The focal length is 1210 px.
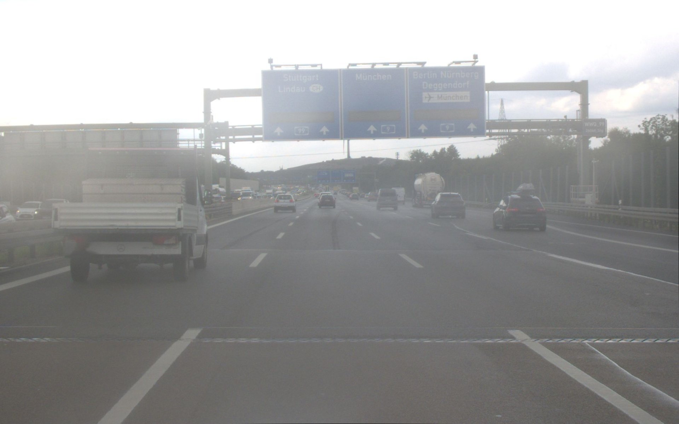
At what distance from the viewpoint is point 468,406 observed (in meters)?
8.37

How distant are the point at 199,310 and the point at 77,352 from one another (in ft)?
12.4

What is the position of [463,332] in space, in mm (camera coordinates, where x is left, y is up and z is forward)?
(-1344, -1320, 12863)

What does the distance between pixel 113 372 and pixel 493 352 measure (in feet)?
11.8

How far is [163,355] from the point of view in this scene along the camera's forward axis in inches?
419

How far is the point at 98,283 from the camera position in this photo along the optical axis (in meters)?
18.9

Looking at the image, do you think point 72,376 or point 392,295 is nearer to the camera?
point 72,376

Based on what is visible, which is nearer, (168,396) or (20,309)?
(168,396)

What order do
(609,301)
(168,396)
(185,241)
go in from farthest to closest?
1. (185,241)
2. (609,301)
3. (168,396)

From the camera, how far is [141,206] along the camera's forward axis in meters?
17.8

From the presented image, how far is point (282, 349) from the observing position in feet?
37.8

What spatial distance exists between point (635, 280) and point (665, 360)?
10.0 m

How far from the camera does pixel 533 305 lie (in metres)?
16.1

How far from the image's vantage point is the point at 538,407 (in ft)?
27.8

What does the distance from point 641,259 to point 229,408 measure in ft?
65.4

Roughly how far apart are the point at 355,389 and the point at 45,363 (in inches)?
118

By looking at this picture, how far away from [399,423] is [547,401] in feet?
4.76

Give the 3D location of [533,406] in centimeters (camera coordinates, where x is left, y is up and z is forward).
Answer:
(-136, -137, 842)

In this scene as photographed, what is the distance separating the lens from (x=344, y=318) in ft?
46.6

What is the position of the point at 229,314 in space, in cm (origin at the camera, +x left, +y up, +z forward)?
(130, -128, 1462)

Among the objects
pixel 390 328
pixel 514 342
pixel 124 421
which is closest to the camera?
pixel 124 421

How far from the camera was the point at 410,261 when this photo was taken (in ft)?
84.1

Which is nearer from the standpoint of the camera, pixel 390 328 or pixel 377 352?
pixel 377 352
